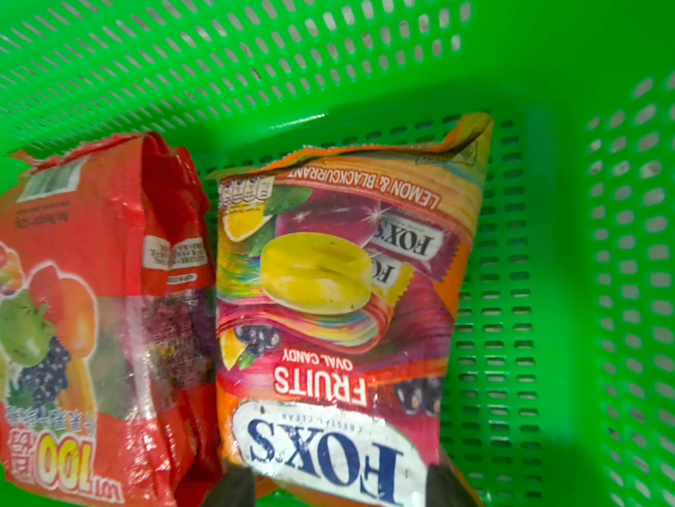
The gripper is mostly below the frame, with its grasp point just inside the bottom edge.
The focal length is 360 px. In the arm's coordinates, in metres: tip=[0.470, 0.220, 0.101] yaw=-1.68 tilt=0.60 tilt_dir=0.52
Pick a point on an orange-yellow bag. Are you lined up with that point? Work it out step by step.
Orange-yellow bag: at (334, 295)
Going straight down, the gripper lands at: (380, 432)
Gap right in the picture ≈ -0.017 m
Gap up in the picture ≈ 0.045 m
Picture right, in the arm's axes = (cos(yaw), sin(yaw)) = (cos(-1.68), sin(-1.68)) = (-0.109, -0.994)
Picture up, in the arm's axes = (-sin(yaw), cos(yaw)) = (0.994, -0.109)
Move = gap right · picture right + gap up · picture up = -0.017 · (-0.109, -0.994) + 0.045 · (0.994, -0.109) = (0.047, 0.012) m
New position = tip + move = (0.470, 0.220) + (0.047, 0.012) = (0.517, 0.232) m
Distance to move = √(0.047² + 0.012²) = 0.049 m
Lined up (within 0.02 m)? 0.049 ≥ 0.02, so no
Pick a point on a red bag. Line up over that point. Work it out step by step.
Red bag: at (81, 317)
Going straight down, the gripper lands at: (380, 432)
Gap right in the picture ≈ -0.133 m
Gap up in the picture ≈ 0.036 m
Picture right, in the arm's axes = (cos(yaw), sin(yaw)) = (cos(-1.68), sin(-1.68)) = (-0.109, -0.994)
Picture up, in the arm's axes = (-sin(yaw), cos(yaw)) = (0.994, -0.109)
Move = gap right · picture right + gap up · picture up = -0.133 · (-0.109, -0.994) + 0.036 · (0.994, -0.109) = (0.050, 0.128) m
New position = tip + move = (0.470, 0.220) + (0.050, 0.128) = (0.520, 0.348) m
Distance to move = √(0.050² + 0.128²) = 0.137 m
Lined up already (within 0.02 m)? 0.137 ≥ 0.02, so no
